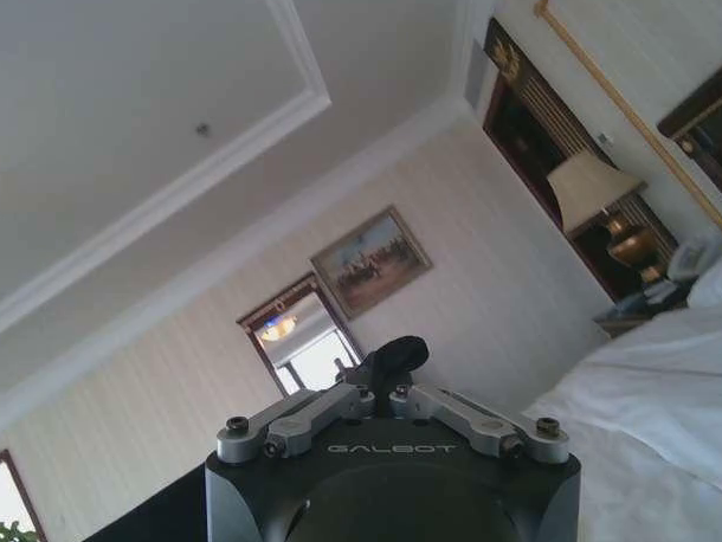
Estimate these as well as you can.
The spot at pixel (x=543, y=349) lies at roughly 344.9 centimeters from the camera.
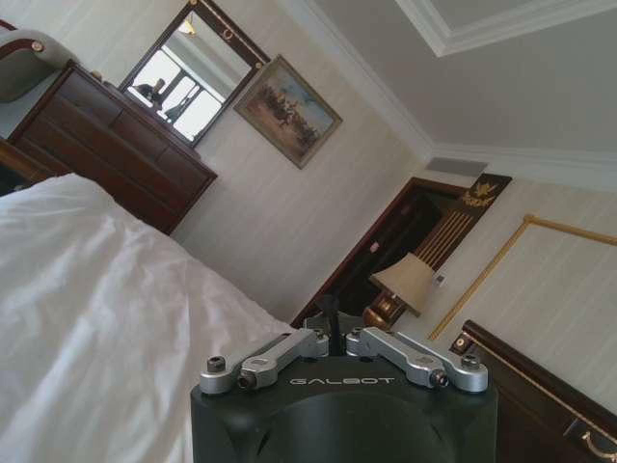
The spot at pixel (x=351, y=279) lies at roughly 381.2 centimeters from the camera.
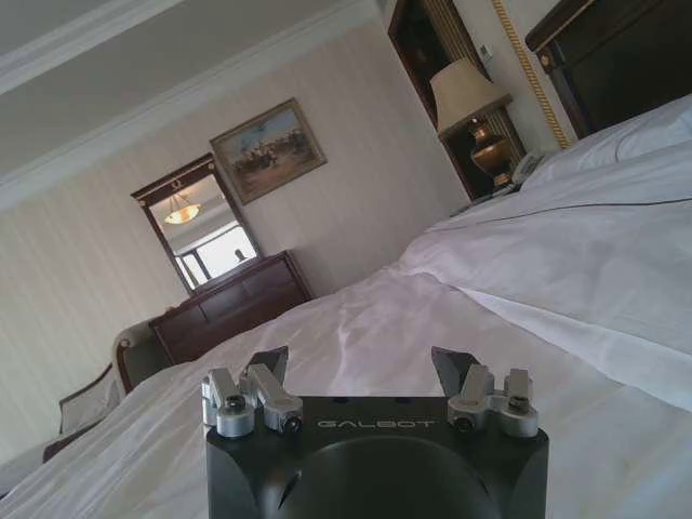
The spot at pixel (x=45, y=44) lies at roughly 245.0 centimeters from the camera.
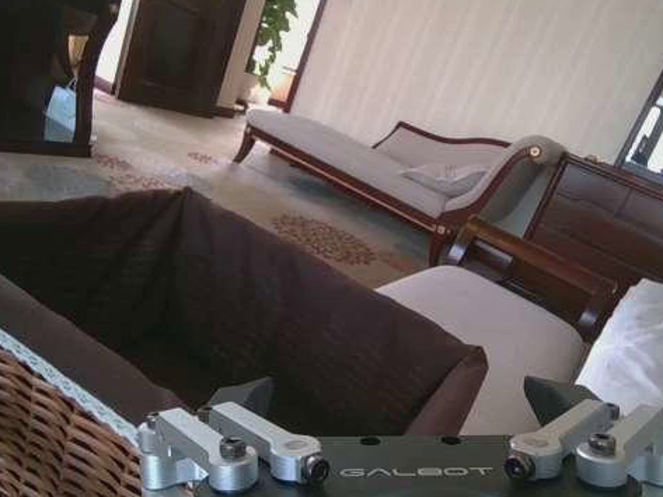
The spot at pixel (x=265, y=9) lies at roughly 518.1 centimeters from the camera.
